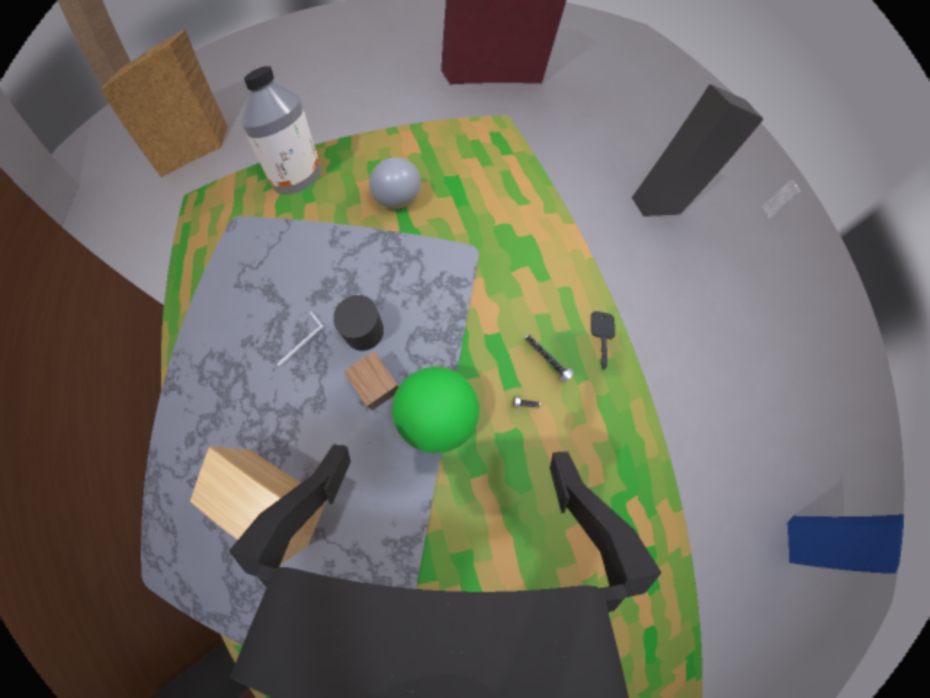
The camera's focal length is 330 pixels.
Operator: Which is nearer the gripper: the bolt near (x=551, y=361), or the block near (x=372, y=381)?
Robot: block
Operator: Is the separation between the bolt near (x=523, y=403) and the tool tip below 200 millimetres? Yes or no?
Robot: yes
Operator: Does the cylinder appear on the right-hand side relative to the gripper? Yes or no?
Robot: no
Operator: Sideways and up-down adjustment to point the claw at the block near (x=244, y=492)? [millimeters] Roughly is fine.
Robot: left by 148, then down by 48
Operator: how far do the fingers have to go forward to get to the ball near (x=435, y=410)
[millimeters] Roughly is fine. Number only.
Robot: 53
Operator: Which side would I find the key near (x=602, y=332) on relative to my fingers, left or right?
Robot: right
